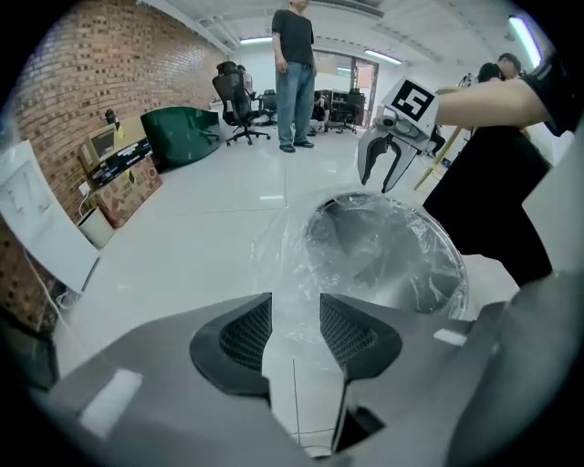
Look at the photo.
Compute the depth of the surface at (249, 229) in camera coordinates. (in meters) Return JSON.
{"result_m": 0.583}

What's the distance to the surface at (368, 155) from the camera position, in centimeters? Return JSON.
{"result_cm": 22.3}

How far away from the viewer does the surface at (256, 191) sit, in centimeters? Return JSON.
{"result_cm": 79.7}

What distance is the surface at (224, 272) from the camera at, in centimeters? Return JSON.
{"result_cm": 43.9}

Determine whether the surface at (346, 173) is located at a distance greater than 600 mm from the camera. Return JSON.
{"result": true}

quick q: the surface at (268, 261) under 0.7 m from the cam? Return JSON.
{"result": true}

